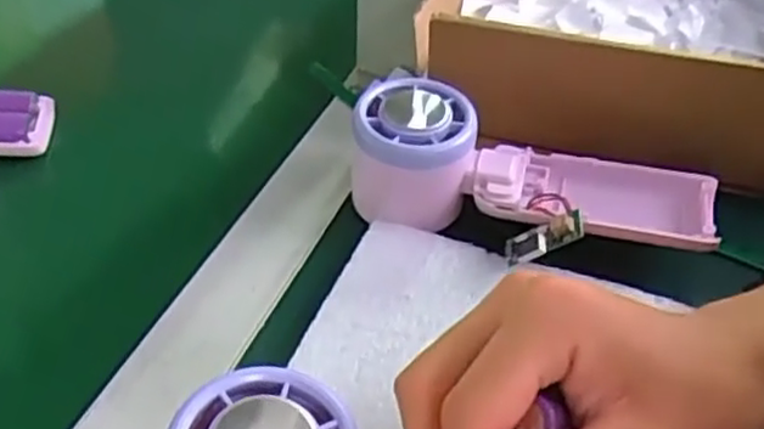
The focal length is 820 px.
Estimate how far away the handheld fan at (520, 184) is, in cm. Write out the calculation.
Endpoints: (354, 142), (715, 196)
Real span ≈ 16.4 cm
Span in the image = √((715 − 354)² + (196 − 142)²) = 365 px
Distance from the camera = focal length × real span / span in the image = 820 × 16.4 / 365 = 36.8 cm
